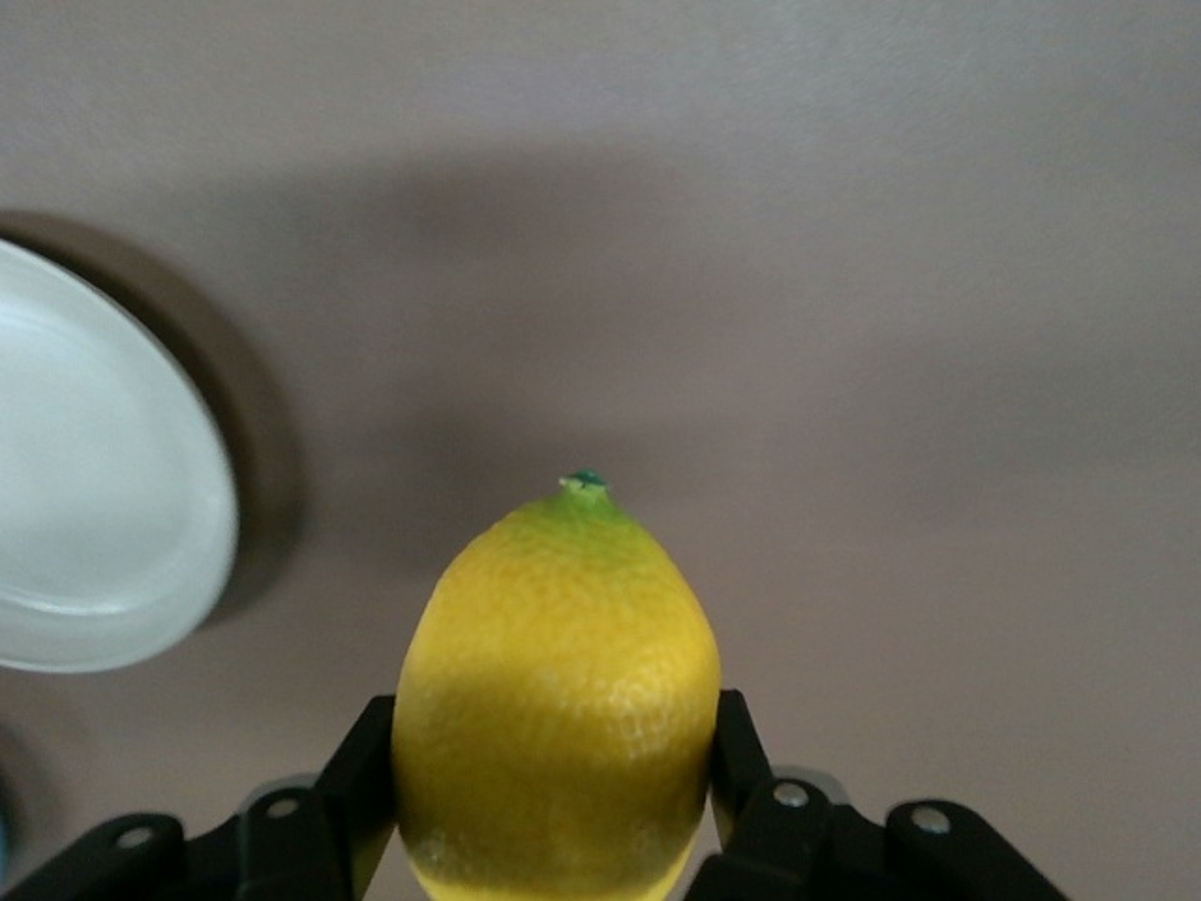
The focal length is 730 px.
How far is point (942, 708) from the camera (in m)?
0.357
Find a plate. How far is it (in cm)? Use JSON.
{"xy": [119, 496], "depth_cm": 30.3}
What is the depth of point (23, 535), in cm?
31.1
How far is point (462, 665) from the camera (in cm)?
12.8
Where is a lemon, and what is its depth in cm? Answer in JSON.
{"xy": [556, 693], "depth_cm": 12.3}
